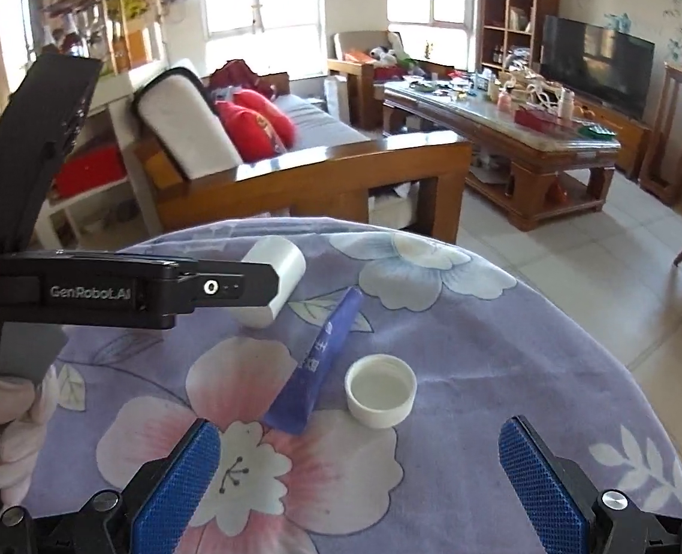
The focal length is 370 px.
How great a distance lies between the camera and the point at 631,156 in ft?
6.906

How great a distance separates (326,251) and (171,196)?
65.6 cm

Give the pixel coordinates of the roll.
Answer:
[287,271]

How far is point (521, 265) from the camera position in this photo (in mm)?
1379

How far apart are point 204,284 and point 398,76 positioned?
2967 mm

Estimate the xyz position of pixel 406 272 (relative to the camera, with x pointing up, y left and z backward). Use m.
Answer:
(0.003, -0.044, -0.248)

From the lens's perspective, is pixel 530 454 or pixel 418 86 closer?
pixel 530 454

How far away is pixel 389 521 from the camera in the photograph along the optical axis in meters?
0.129

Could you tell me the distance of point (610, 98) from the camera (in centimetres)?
223.6

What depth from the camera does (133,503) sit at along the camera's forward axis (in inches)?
2.43

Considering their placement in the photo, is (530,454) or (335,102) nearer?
(530,454)

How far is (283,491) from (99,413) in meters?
0.128

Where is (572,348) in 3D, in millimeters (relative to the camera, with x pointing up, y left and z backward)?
(-38, -136, -184)

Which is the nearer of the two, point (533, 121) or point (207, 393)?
point (207, 393)

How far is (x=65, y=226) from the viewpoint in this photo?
1129mm

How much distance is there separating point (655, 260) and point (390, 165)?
1.557 m

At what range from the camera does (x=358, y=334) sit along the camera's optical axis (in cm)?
21.3

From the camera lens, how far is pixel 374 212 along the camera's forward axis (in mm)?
1075
